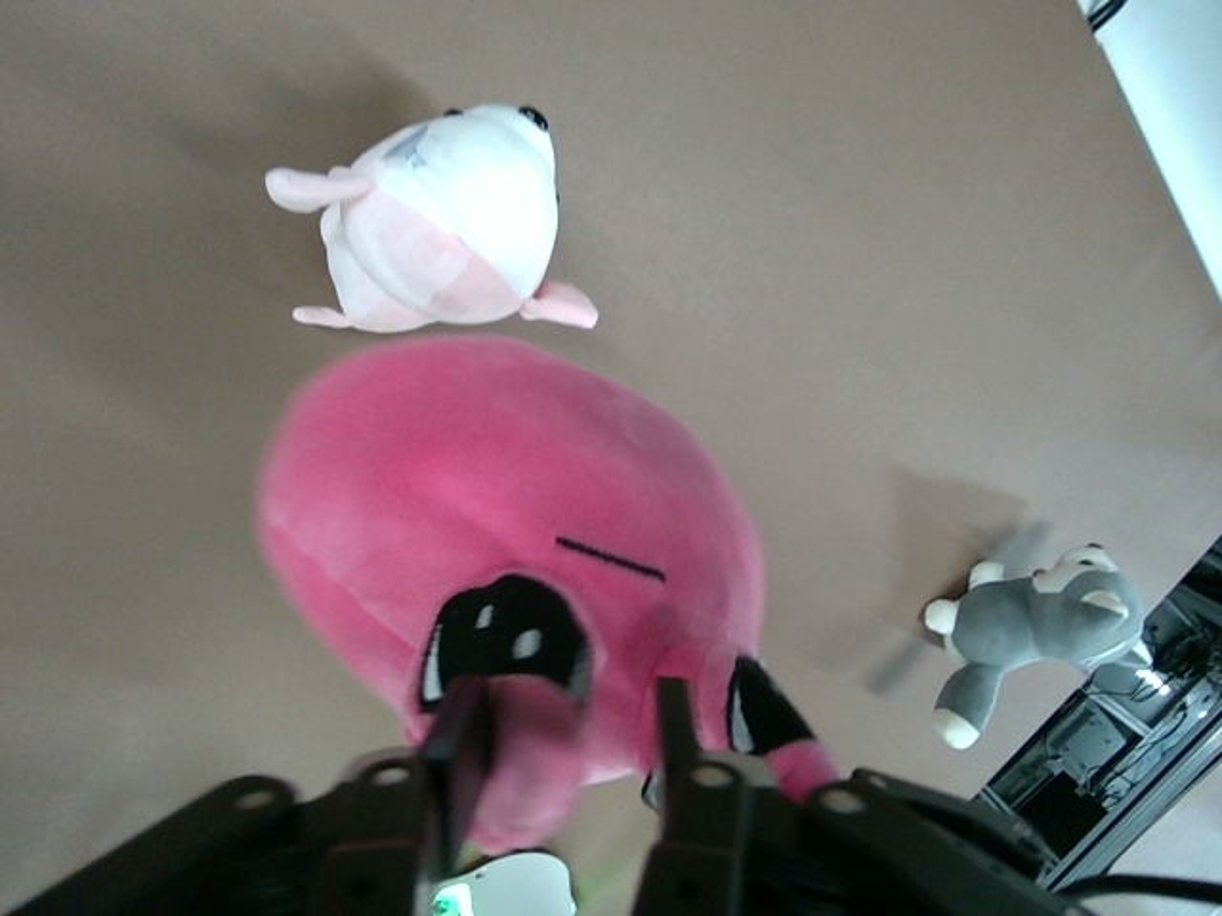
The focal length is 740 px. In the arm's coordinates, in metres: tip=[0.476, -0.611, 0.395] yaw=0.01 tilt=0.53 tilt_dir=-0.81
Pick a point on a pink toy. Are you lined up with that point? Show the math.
Pink toy: pixel (482, 510)
Going straight down, the gripper lands at: (570, 745)
Gap right in the image: about -0.004 m
Gap up in the image: about 0.031 m
Image right, in the arm's axes = (cos(yaw), sin(yaw)) = (cos(0.01), sin(0.01)) = (1.000, 0.010)
Image up, in the arm's axes = (-sin(yaw), cos(yaw)) = (-0.010, 1.000)
Move = gap right * image right + gap up * image up = -0.004 * (1.000, 0.010) + 0.031 * (-0.010, 1.000) = (-0.004, 0.031) m
Goal = tip + move = (0.476, -0.611) + (-0.004, 0.031) = (0.472, -0.580) m
Length of the move = sqrt((-0.004)^2 + 0.031^2) = 0.031 m
Lined up (within 0.02 m)? 0.031 >= 0.02, so no
